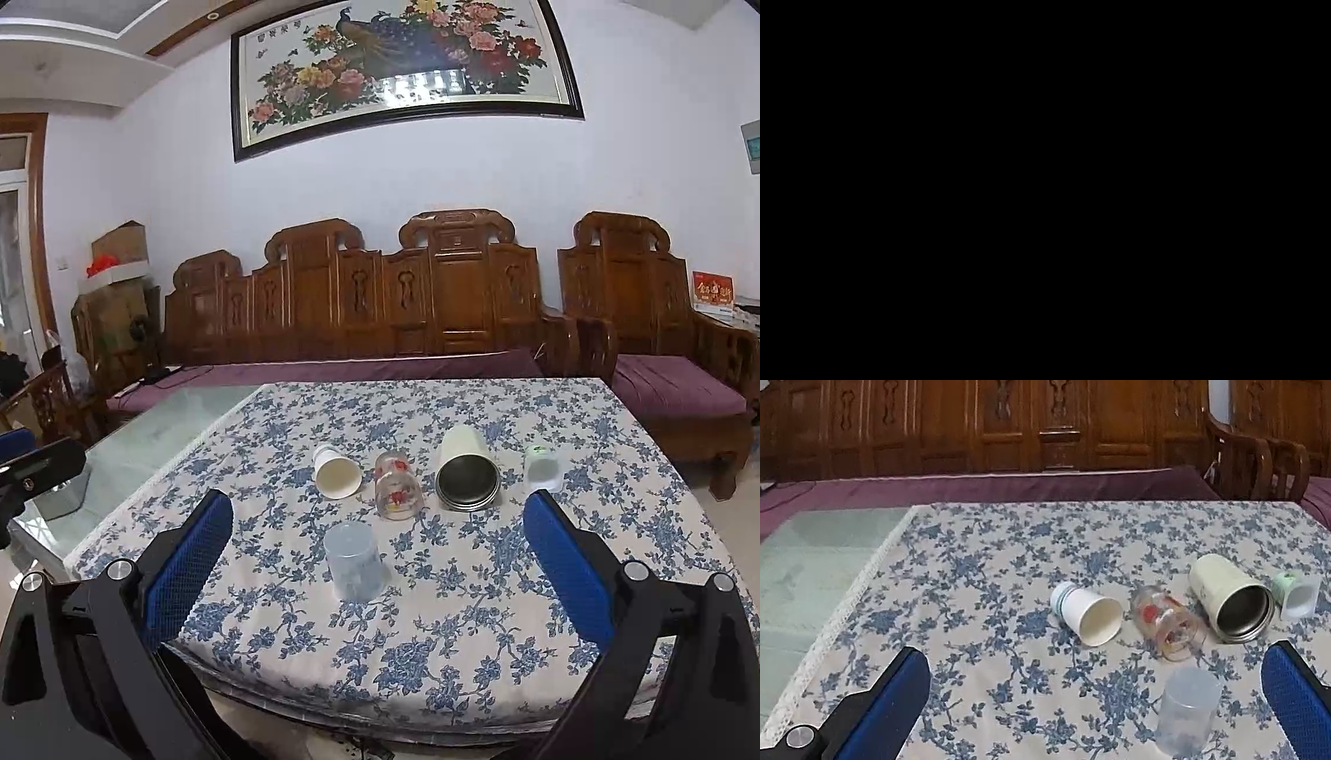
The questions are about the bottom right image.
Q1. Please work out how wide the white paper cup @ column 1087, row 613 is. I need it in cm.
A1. 5.9 centimetres

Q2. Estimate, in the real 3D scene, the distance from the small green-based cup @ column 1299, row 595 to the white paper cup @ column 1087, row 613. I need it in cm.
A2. 32.3 centimetres

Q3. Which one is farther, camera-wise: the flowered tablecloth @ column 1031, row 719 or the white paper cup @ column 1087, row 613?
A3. the white paper cup

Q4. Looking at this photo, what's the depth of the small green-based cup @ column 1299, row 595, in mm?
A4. 569 millimetres

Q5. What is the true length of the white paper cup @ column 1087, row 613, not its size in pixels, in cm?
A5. 10.3 centimetres

